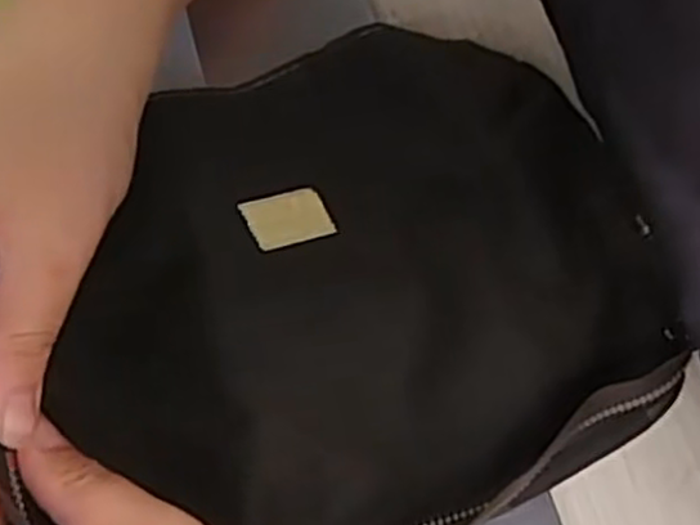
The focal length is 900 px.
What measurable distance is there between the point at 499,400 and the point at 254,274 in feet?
0.285

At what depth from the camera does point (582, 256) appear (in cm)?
31.3

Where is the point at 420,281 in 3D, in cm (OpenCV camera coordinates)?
(2.2, 0.6, 29.5)

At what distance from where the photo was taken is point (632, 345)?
301 mm

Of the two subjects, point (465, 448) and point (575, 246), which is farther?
point (575, 246)

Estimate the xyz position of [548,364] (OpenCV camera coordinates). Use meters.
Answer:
(0.063, 0.033, 0.291)

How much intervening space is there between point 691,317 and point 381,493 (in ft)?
0.347

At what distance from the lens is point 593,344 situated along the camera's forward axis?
0.979ft

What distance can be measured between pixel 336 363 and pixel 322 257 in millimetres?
35

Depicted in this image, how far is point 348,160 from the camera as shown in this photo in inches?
11.94

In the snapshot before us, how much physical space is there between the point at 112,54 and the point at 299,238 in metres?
0.088

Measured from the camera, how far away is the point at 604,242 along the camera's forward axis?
31.9 centimetres

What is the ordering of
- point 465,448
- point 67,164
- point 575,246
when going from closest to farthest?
1. point 67,164
2. point 465,448
3. point 575,246

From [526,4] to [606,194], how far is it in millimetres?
87

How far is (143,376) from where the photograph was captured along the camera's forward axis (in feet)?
0.871

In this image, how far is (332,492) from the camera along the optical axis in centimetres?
26.6

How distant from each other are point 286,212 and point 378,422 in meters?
0.074

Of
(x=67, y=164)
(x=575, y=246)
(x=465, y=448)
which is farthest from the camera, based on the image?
(x=575, y=246)

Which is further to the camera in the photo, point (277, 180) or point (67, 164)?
point (277, 180)

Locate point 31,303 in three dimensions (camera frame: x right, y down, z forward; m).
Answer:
(-0.080, 0.010, 0.220)

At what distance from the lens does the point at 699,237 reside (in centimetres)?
26.9

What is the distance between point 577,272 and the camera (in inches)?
12.23
